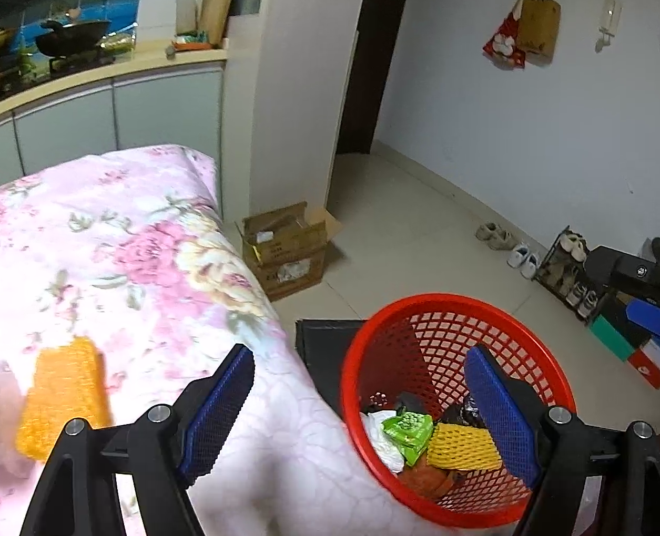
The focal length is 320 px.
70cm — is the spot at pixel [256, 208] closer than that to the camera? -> No.
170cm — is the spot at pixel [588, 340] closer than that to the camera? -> Yes.
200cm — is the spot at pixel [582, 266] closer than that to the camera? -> Yes.
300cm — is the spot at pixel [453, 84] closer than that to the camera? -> Yes.
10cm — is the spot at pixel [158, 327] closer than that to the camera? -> No.
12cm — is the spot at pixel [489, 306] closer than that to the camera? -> No.
